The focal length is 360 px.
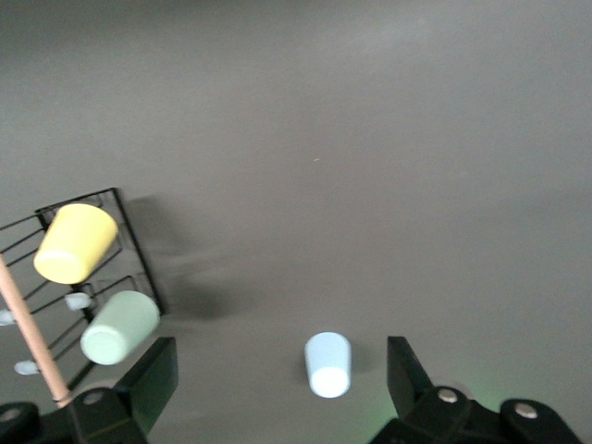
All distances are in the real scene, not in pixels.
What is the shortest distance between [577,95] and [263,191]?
1.544ft

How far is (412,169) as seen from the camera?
53.6 cm

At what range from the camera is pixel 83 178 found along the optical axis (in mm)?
547

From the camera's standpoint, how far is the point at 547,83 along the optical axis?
0.50 metres

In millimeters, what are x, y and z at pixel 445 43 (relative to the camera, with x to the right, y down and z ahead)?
(201, -245, 485)

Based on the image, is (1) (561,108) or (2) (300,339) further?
(2) (300,339)

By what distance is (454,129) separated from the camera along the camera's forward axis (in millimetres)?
518

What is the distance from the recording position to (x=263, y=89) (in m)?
0.51

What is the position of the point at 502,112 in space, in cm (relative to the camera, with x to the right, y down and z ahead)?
(29.4, -16.0, 51.0)

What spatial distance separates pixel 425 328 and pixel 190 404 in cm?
45.6

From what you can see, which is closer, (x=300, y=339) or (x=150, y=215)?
(x=150, y=215)

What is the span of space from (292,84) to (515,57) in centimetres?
31.0

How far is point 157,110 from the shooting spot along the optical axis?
51.6 cm

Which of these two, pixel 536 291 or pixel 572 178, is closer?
pixel 572 178

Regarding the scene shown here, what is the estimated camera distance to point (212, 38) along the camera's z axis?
0.49 meters

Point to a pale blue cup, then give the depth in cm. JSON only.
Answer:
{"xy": [328, 363], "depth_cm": 54.4}

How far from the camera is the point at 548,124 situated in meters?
0.51

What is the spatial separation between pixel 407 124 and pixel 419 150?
1.67 inches
